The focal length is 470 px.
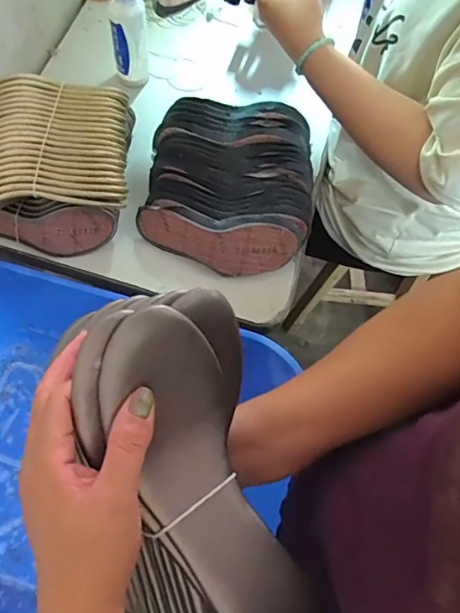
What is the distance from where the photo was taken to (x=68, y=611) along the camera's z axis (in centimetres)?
25.2

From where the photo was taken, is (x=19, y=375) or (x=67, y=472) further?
(x=19, y=375)

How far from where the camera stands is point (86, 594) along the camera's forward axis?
0.835 ft

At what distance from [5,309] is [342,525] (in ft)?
1.936

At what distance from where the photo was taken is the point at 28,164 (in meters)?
0.575

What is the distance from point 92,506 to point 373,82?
0.541 m

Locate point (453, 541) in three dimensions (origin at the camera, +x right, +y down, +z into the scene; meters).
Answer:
(0.094, 0.099, 0.222)

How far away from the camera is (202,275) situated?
26.73 inches

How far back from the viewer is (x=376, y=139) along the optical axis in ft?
1.890

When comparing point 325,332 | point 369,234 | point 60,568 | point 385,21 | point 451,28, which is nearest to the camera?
point 60,568

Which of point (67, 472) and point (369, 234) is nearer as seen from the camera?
point (67, 472)

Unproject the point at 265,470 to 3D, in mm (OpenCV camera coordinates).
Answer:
(26, 127, 387)

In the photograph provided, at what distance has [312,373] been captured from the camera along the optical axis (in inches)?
15.40

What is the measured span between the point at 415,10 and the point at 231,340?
0.482 meters

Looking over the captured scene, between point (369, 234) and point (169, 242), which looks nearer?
point (169, 242)

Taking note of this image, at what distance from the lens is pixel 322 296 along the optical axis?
1254 millimetres

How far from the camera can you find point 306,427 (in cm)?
37.9

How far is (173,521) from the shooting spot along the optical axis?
0.290 meters

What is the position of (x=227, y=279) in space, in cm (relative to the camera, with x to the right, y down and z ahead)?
(-0.6, -4.0, 67.6)

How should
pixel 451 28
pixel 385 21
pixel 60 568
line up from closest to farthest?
pixel 60 568 < pixel 451 28 < pixel 385 21

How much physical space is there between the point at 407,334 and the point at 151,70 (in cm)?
68.1

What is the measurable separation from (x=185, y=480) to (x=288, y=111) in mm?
610

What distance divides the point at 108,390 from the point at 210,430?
7.1 centimetres
